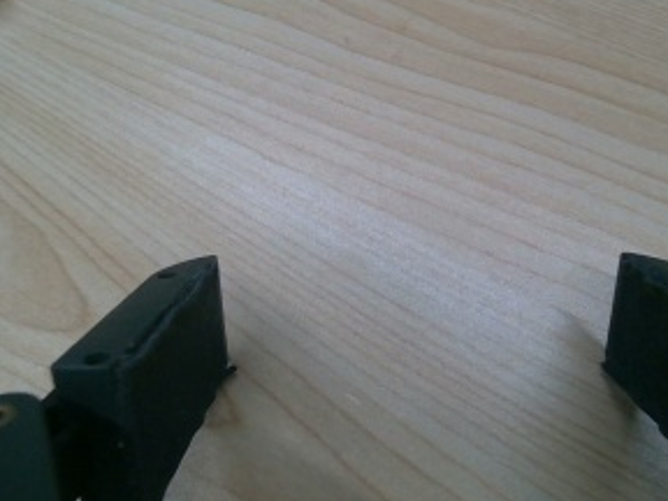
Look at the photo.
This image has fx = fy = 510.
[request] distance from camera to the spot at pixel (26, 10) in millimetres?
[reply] approx. 164 millimeters
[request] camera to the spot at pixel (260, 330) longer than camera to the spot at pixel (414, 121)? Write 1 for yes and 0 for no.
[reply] 0
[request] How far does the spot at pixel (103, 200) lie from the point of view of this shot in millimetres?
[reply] approx. 127 millimeters
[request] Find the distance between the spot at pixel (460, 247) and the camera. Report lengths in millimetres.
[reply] approx. 115 millimeters
